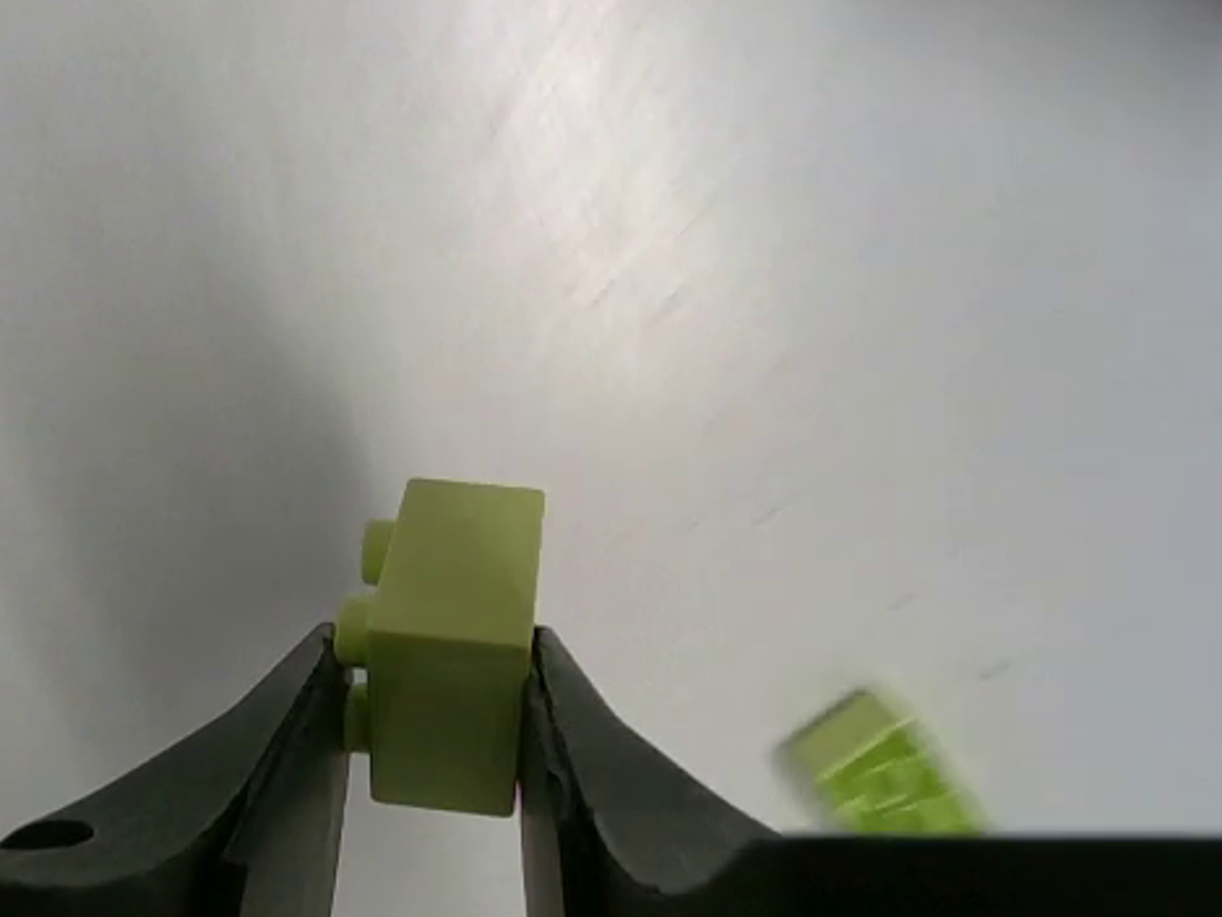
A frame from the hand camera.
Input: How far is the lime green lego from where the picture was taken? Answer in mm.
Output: 122 mm
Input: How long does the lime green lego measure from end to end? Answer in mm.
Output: 44 mm
